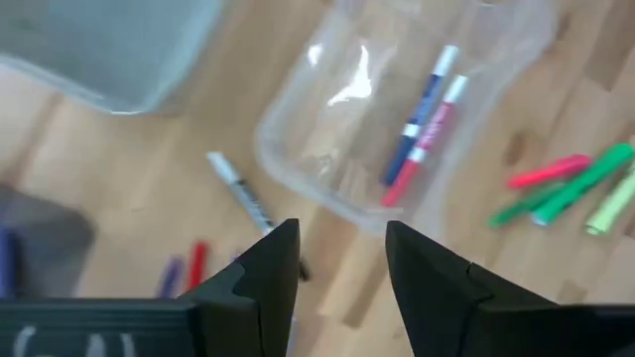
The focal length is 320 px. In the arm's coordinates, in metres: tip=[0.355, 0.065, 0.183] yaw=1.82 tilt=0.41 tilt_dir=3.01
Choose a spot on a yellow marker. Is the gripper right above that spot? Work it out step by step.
Yellow marker: at (600, 222)
Spot straight below the gripper: (300, 209)
Gap right in the image: about 0.297 m
Gap up in the image: about -0.017 m
Image right, in the arm's axes = (cos(yaw), sin(yaw)) = (cos(1.82), sin(1.82)) = (-0.247, 0.969)
Image up, in the arm's axes = (-sin(yaw), cos(yaw)) = (-0.969, -0.247)
Move = gap right * image right + gap up * image up = 0.297 * (-0.247, 0.969) + (-0.017) * (-0.969, -0.247) = (-0.057, 0.292) m
New position = tip + move = (0.355, 0.065) + (-0.057, 0.292) = (0.298, 0.357) m
Length of the move = sqrt((-0.057)^2 + 0.292^2) = 0.298 m
Lined up (within 0.02 m)? 0.298 >= 0.02, so no
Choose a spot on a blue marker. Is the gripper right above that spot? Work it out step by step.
Blue marker: at (448, 56)
Spot straight below the gripper: (300, 209)
Gap right in the image: about 0.137 m
Gap up in the image: about 0.141 m
Image right, in the arm's axes = (cos(yaw), sin(yaw)) = (cos(1.82), sin(1.82)) = (-0.247, 0.969)
Image up, in the arm's axes = (-sin(yaw), cos(yaw)) = (-0.969, -0.247)
Move = gap right * image right + gap up * image up = 0.137 * (-0.247, 0.969) + 0.141 * (-0.969, -0.247) = (-0.170, 0.098) m
New position = tip + move = (0.355, 0.065) + (-0.170, 0.098) = (0.185, 0.163) m
Length of the move = sqrt((-0.170)^2 + 0.098^2) = 0.196 m
Lined up (within 0.02 m)? 0.196 >= 0.02, so no
